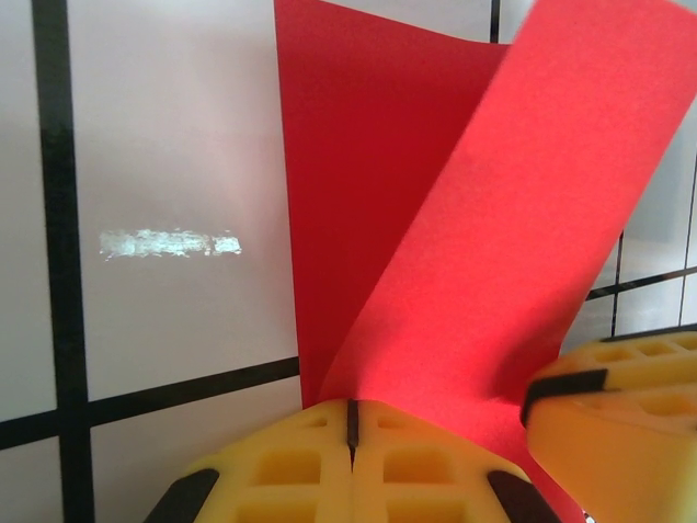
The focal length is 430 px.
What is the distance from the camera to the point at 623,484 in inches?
3.66

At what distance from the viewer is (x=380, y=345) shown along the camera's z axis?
0.10m

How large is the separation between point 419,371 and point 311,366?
32 millimetres

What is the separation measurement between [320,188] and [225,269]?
0.081 feet

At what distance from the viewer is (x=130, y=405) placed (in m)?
0.07

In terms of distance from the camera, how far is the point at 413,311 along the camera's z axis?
0.10 m

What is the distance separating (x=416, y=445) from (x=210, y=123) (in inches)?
2.49

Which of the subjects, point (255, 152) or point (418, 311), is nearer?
point (255, 152)

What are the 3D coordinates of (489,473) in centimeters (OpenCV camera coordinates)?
(2.0, 3.1, 6.3)

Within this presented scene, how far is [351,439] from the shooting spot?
7.3 cm

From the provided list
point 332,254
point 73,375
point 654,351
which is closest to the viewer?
point 73,375

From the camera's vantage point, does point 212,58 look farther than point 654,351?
No

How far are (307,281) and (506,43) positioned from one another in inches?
3.51

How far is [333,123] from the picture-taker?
86mm

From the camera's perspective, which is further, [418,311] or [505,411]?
[505,411]

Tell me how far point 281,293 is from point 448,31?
7.6 centimetres

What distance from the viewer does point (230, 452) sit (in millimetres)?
69

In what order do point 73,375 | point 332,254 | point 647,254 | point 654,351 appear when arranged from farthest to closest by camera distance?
point 647,254, point 654,351, point 332,254, point 73,375

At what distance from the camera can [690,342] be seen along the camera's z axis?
12.9cm

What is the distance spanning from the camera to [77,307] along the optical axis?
62 mm

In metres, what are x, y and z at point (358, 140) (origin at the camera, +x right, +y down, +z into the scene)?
(0.002, -0.025, 0.090)

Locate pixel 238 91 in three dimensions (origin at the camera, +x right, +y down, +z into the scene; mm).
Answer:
(-19, -29, 74)
